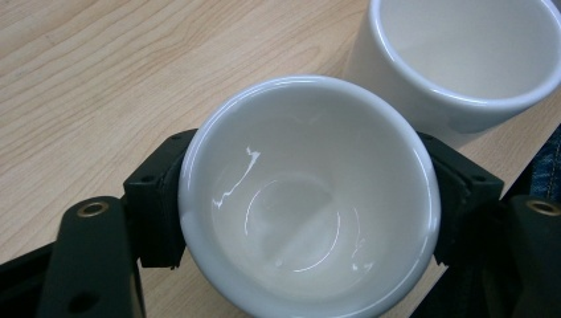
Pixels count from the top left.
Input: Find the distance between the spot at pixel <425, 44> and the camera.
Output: roughly 0.119 metres
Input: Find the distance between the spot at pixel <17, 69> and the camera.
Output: roughly 0.159 metres
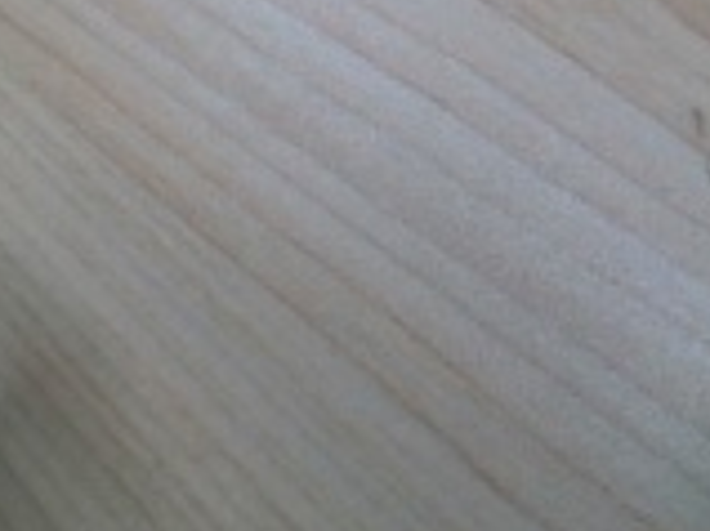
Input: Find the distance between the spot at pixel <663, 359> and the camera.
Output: roughly 0.101 metres
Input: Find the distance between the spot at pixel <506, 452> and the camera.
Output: roughly 0.097 metres
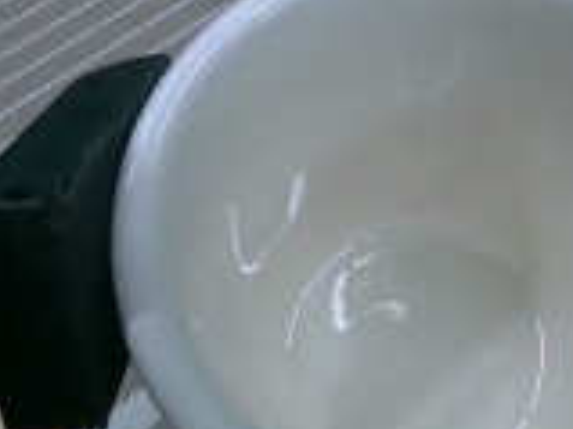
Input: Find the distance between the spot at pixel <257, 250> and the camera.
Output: roughly 0.105 metres
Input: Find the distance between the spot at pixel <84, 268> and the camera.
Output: roughly 0.082 metres
